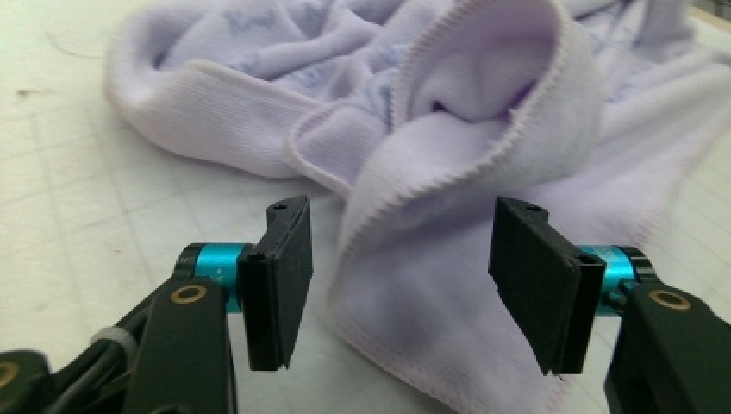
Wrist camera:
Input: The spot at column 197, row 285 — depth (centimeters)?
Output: The distance between the lens and the spot at column 197, row 285 is 6.8 cm.
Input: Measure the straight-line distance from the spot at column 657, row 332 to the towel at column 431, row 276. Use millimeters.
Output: As the crow flies, the spot at column 657, row 332 to the towel at column 431, row 276 is 73 mm.
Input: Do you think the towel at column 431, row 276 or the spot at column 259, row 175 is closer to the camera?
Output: Of the towel at column 431, row 276 and the spot at column 259, row 175, the lower depth value goes to the towel at column 431, row 276.
